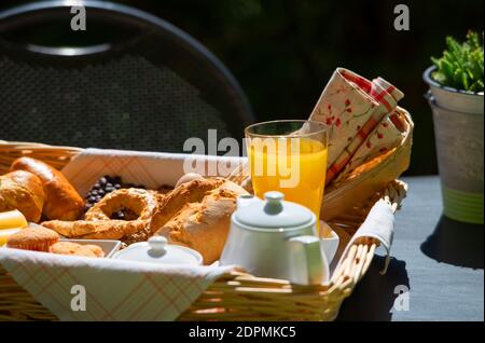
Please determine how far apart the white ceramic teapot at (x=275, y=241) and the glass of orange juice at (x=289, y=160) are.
0.22 meters
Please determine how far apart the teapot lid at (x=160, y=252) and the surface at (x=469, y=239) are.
0.54 meters
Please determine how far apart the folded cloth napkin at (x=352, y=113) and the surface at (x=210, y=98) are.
0.52 meters
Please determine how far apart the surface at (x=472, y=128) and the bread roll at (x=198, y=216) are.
0.49 meters
